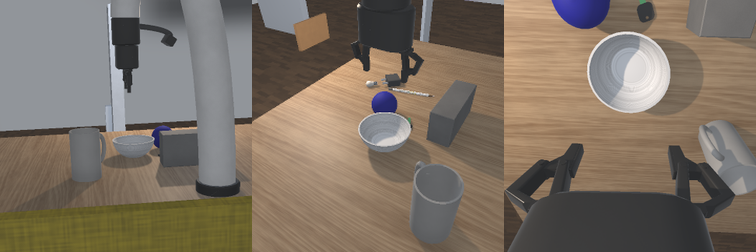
distance camera the mug at 730,156
Use inches. Reply in plain English.
Around 10.3 inches.
Is the ball at 581,4 more in the foreground than the bowl at 628,72? Return a boolean.
true
Determine whether the key at 644,6 or the surface at 611,115 is closer to the camera. Reply in plain English.
Closer: the key at 644,6
If I'm looking through this camera, how far away is the surface at 650,34? Use inches. Reply in plain English.
Around 10.4 inches.
What is the distance between the camera and the surface at 732,136? Use inches. Reply in plain English.
That's 11.7 inches.
Compared to the surface at 610,41, how much farther from the lens is the surface at 513,98? Use inches. Reply in plain English.
Around 3.8 inches deeper.
